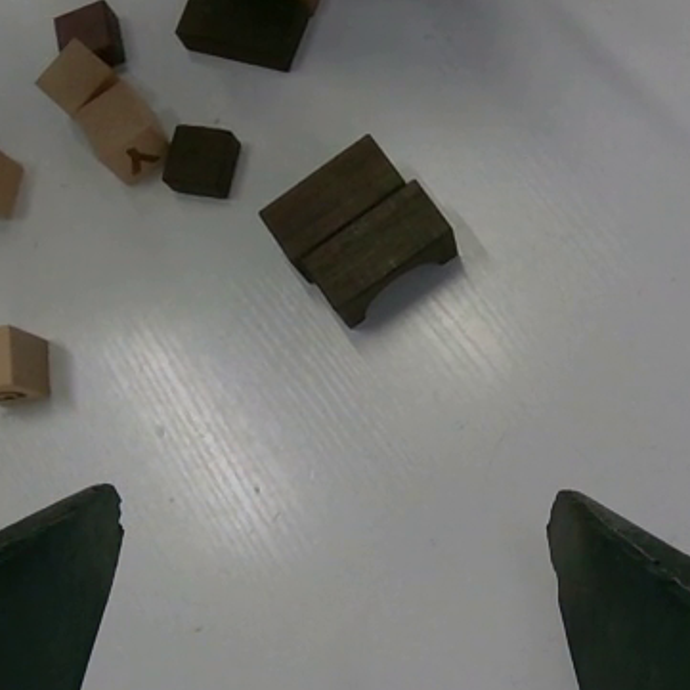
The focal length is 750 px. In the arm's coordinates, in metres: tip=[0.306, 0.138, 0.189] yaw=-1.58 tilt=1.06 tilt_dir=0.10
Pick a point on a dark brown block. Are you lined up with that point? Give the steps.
Dark brown block: at (90, 23)
Going straight down, the gripper lands at: (435, 526)
Gap right in the image ≈ -0.168 m
Gap up in the image ≈ 0.254 m
Image right, in the arm's axes = (cos(yaw), sin(yaw)) = (cos(-1.58), sin(-1.58)) = (-0.009, -1.000)
Image up, in the arm's axes = (-sin(yaw), cos(yaw)) = (1.000, -0.009)
Move = gap right × image right + gap up × image up = -0.168 × (-0.009, -1.000) + 0.254 × (1.000, -0.009) = (0.256, 0.166) m
Target = tip + move = (0.306, 0.138) + (0.256, 0.166) = (0.562, 0.304) m
Distance to move = √(0.256² + 0.166²) = 0.305 m
Lined up (within 0.02 m)? 0.305 ≥ 0.02, so no
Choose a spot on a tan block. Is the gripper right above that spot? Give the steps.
Tan block: at (2, 360)
Going straight down, the gripper lands at: (435, 526)
Gap right in the image ≈ -0.194 m
Gap up in the image ≈ 0.076 m
Image right, in the arm's axes = (cos(yaw), sin(yaw)) = (cos(-1.58), sin(-1.58)) = (-0.009, -1.000)
Image up, in the arm's axes = (-sin(yaw), cos(yaw)) = (1.000, -0.009)
Move = gap right × image right + gap up × image up = -0.194 × (-0.009, -1.000) + 0.076 × (1.000, -0.009) = (0.078, 0.193) m
Target = tip + move = (0.306, 0.138) + (0.078, 0.193) = (0.384, 0.331) m
Distance to move = √(0.078² + 0.193²) = 0.208 m
Lined up (within 0.02 m)? 0.208 ≥ 0.02, so no
